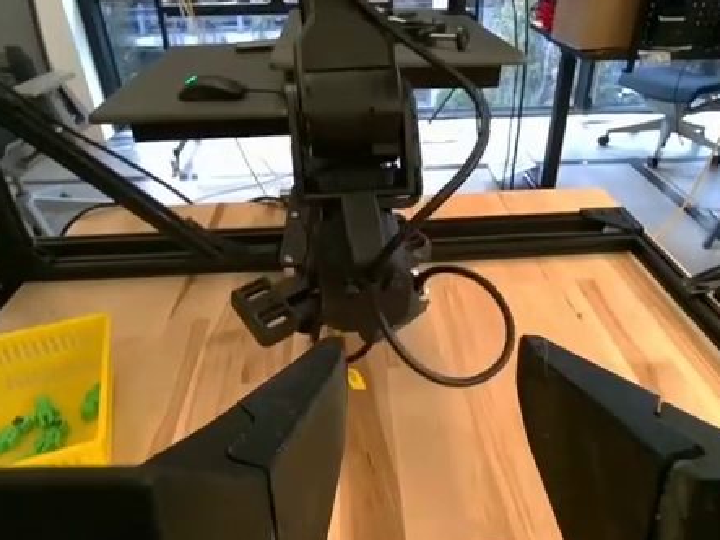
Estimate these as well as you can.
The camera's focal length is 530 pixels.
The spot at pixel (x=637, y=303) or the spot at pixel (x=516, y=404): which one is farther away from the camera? spot at pixel (x=637, y=303)
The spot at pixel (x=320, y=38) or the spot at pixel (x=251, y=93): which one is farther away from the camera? spot at pixel (x=251, y=93)
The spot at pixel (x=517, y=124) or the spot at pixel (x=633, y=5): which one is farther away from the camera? spot at pixel (x=517, y=124)
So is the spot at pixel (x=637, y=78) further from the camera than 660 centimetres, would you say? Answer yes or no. No
